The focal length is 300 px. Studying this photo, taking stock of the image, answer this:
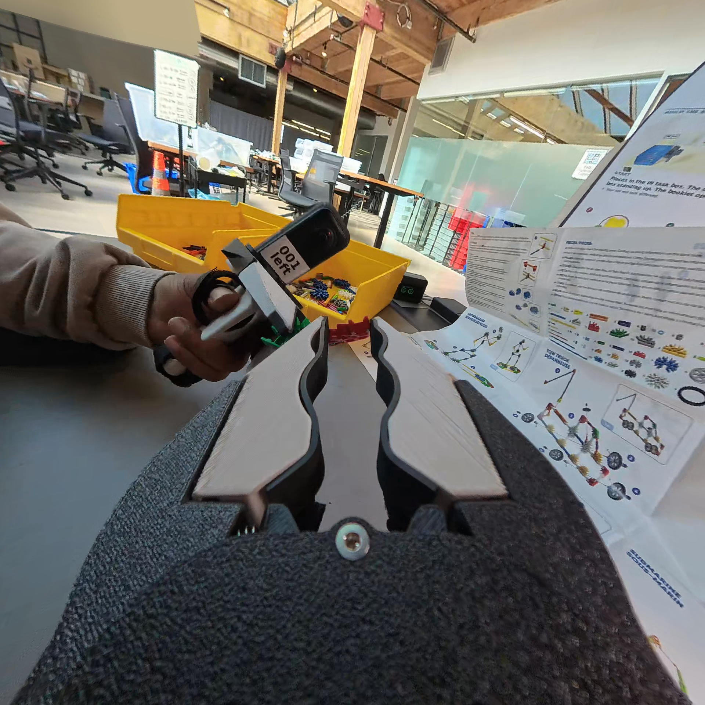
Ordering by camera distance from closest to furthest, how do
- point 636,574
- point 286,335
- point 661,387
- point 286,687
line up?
1. point 286,687
2. point 286,335
3. point 636,574
4. point 661,387

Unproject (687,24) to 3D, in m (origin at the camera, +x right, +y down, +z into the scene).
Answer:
(2.895, -2.838, 2.559)

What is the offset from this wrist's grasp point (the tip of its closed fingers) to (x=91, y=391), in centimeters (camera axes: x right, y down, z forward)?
(-23.7, 5.0, 11.7)

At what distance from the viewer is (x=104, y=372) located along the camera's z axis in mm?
294

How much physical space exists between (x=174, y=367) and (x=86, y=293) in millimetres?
98

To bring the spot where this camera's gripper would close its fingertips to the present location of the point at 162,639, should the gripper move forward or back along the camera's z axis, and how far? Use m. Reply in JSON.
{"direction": "back", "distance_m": 0.111}

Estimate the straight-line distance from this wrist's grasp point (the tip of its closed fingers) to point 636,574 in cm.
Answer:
32.0

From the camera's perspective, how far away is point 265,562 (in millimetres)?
49

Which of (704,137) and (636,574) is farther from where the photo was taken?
(704,137)

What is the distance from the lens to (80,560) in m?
0.17

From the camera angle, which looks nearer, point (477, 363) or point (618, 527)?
point (618, 527)

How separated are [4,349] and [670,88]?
466.4cm

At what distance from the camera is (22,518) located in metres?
0.18

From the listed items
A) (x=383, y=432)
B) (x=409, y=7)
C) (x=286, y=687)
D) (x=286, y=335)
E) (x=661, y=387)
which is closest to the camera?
(x=286, y=687)

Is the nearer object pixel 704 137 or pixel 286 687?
pixel 286 687

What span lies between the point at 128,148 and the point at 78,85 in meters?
1.61

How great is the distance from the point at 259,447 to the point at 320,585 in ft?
0.11

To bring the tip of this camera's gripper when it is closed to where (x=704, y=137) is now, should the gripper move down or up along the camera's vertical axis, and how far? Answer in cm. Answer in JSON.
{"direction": "up", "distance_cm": 22.0}

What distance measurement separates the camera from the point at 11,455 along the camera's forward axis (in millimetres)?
207

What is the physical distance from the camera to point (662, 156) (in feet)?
1.13

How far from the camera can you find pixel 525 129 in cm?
388.6

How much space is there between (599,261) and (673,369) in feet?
0.42

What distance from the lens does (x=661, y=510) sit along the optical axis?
27.2 cm

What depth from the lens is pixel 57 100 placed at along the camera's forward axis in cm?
411.2

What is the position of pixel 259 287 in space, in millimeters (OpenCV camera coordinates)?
(-53, -37, 169)

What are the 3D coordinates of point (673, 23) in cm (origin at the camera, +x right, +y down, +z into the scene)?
(285.1, -291.6, 262.3)

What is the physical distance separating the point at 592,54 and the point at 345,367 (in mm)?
4933
